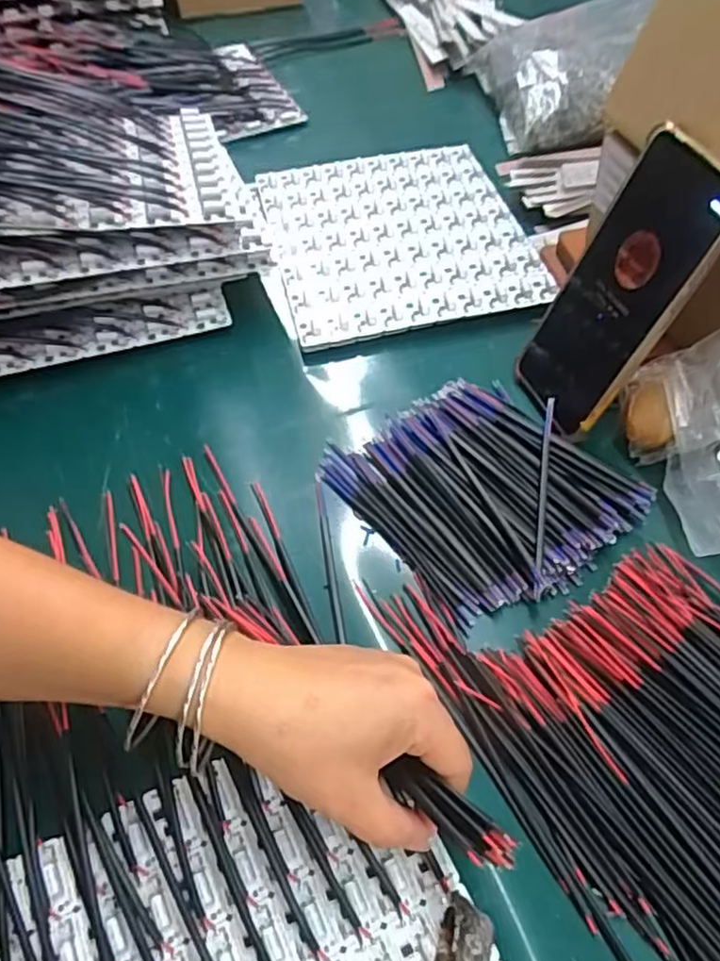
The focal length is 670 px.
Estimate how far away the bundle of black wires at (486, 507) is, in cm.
41.3
